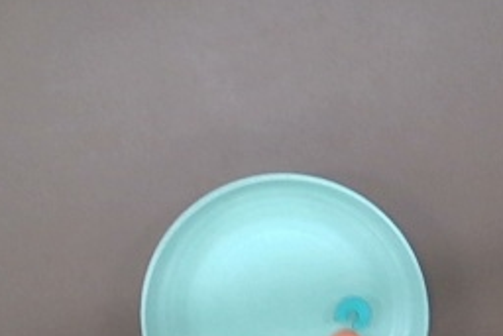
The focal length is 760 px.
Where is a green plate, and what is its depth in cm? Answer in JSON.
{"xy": [279, 264], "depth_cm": 53.8}
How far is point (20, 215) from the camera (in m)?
0.542
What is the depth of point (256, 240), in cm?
53.6
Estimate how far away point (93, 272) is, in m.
0.548
